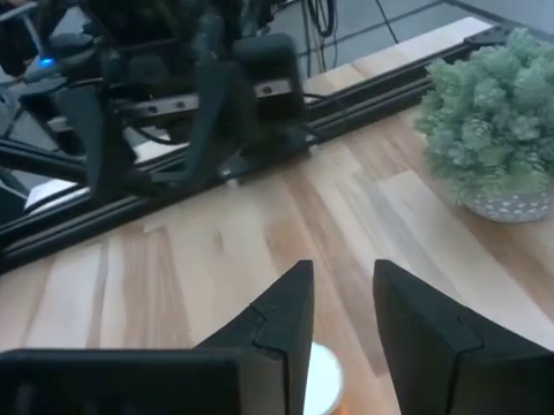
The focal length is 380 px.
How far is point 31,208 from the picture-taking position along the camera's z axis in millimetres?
526

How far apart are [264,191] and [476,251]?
23.6 centimetres

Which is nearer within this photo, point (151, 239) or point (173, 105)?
point (173, 105)

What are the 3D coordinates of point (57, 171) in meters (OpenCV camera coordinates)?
(-0.233, -0.039, 0.418)

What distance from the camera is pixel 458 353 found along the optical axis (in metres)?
0.055

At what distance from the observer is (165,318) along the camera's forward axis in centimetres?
35.8

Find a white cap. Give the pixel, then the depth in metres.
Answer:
(321, 375), 0.210 metres

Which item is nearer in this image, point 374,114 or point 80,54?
point 80,54

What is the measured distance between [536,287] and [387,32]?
2.820m

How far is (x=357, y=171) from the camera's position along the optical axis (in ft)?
1.380

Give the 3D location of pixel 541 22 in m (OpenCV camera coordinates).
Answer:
(1.658, -1.163, 2.204)

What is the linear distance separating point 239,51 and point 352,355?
0.742ft

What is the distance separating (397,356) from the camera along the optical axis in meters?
0.083

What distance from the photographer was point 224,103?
0.742 ft

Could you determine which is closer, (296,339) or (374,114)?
(296,339)

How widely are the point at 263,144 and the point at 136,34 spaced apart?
237mm

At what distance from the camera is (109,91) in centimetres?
25.3

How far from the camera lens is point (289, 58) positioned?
9.17 inches
